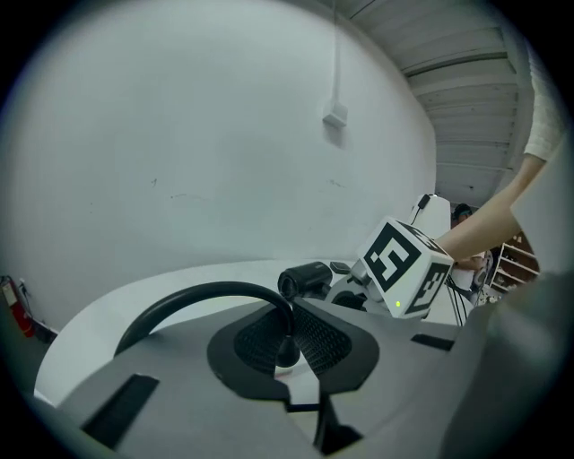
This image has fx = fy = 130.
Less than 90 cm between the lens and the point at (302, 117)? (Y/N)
Y.

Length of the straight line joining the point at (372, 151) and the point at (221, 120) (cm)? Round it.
About 66 cm.

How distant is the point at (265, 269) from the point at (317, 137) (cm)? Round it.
About 48 cm.

